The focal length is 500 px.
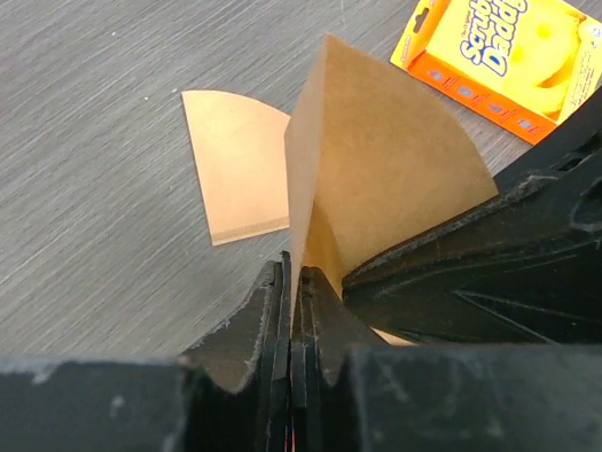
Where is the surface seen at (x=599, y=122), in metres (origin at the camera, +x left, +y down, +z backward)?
(-0.053, -0.019, -0.087)

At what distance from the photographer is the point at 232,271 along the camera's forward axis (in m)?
0.358

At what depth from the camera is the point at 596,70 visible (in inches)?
15.04

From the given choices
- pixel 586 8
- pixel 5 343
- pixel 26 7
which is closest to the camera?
pixel 5 343

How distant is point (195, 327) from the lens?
0.348m

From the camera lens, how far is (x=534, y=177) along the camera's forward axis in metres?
0.095

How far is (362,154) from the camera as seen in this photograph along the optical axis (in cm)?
11.8

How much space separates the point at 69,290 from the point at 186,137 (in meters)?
0.136

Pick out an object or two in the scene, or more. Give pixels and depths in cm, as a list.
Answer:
- brown paper coffee filter (380, 166): 11.8 cm
- orange sponge box (506, 46): 37.5 cm

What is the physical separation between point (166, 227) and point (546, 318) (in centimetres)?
29.3

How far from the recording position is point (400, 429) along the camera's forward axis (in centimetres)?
3.3

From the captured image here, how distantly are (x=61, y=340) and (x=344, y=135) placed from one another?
0.965 feet

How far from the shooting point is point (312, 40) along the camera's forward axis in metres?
0.398

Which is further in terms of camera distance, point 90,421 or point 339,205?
point 339,205

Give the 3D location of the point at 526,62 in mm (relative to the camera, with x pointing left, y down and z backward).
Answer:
(-175, -126, -377)

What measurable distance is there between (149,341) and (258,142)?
163 mm

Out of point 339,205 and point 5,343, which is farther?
point 5,343

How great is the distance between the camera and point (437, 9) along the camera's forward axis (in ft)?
1.312
